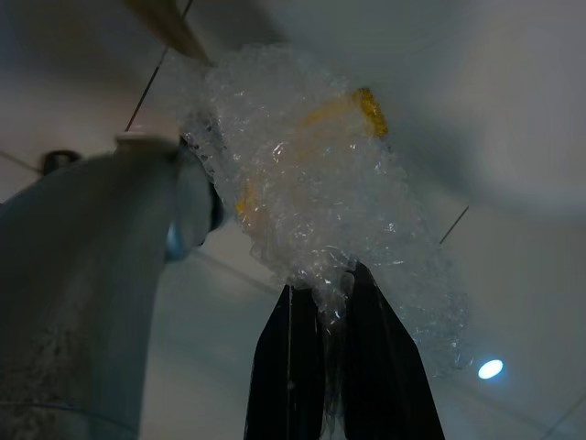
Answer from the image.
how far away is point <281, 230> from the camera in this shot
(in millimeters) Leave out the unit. 96
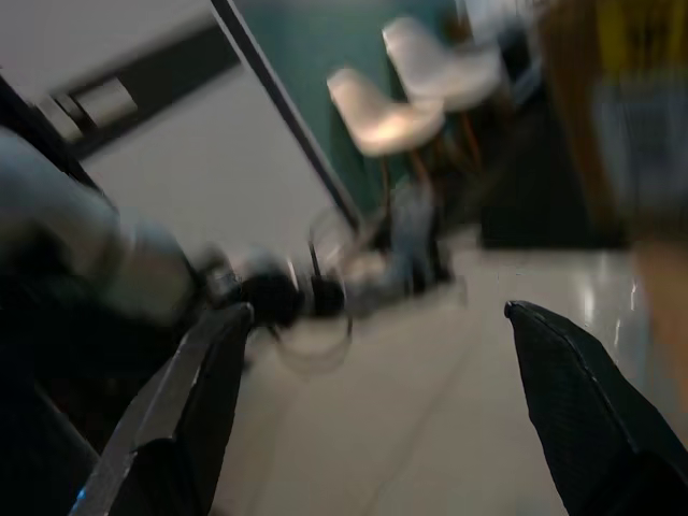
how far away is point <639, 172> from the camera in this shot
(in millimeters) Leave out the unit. 277
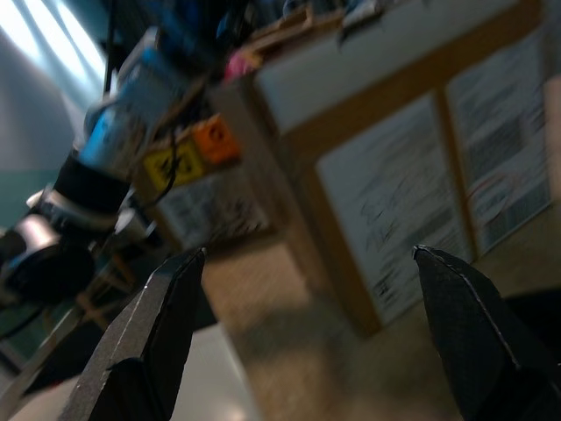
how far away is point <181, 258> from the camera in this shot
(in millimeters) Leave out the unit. 98
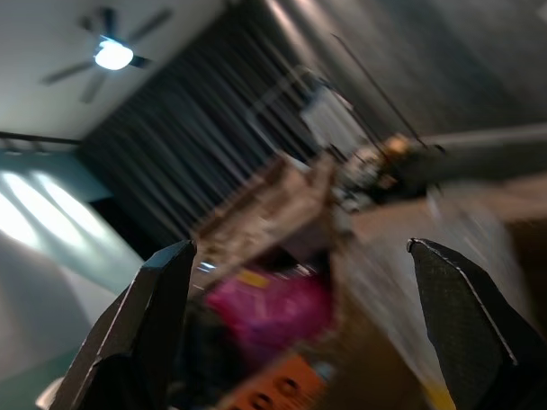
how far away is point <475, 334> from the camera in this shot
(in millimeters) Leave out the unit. 76
